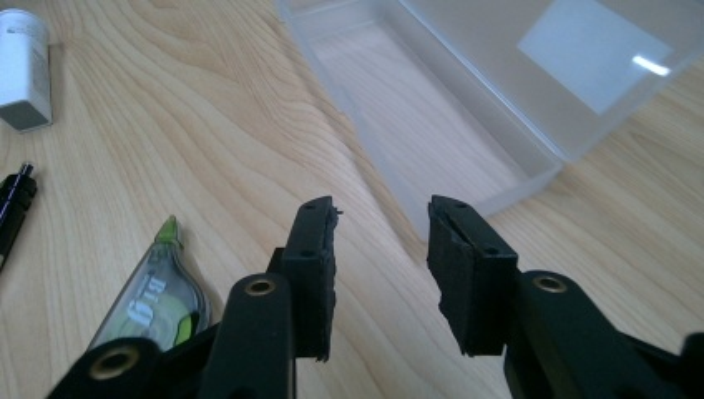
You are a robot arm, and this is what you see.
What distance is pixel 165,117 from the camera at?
Along the camera's viewing axis, pixel 165,117 is 21.2 cm out.

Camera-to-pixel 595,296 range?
The distance from the camera to pixel 595,296 is 14.9 cm.

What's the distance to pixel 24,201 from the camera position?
Pixel 24,201 appears at a camera distance of 17.5 cm.

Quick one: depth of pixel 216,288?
Pixel 216,288 lies at roughly 15.5 cm from the camera.

